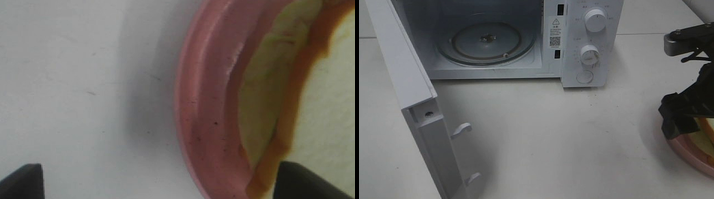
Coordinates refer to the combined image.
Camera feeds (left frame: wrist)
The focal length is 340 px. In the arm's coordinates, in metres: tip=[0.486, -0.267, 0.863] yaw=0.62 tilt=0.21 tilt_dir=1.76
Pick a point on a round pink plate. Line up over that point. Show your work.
Round pink plate: pixel (204, 119)
Where the gripper would land: (141, 116)
Gap right in the image ~ 0.043 m
Gap up in the image ~ -0.002 m
Image right, in the arm's axes = (cos(yaw), sin(yaw)) = (cos(0.62), sin(0.62)) = (0.814, 0.581)
Image up, in the arm's axes = (-sin(yaw), cos(yaw)) = (-0.581, 0.814)
Move = gap right * image right + gap up * image up = 0.043 * (0.814, 0.581) + (-0.002) * (-0.581, 0.814) = (0.036, 0.023) m
New position = tip + move = (0.486, -0.267) + (0.036, 0.023) = (0.522, -0.244) m
Distance to move = sqrt(0.036**2 + 0.023**2) = 0.043 m
Lined up before the move (within 0.02 m)? 0.043 >= 0.02, so no
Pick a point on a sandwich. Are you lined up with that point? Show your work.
Sandwich: pixel (341, 78)
Where the gripper would land: (141, 116)
Gap right in the image ~ 0.107 m
Gap up in the image ~ 0.031 m
Image right, in the arm's axes = (cos(yaw), sin(yaw)) = (cos(0.62), sin(0.62)) = (0.814, 0.581)
Image up, in the arm's axes = (-sin(yaw), cos(yaw)) = (-0.581, 0.814)
Move = gap right * image right + gap up * image up = 0.107 * (0.814, 0.581) + 0.031 * (-0.581, 0.814) = (0.069, 0.087) m
New position = tip + move = (0.486, -0.267) + (0.069, 0.087) = (0.555, -0.180) m
Distance to move = sqrt(0.069**2 + 0.087**2) = 0.111 m
Lined up (within 0.02 m)? 0.111 >= 0.02, so no
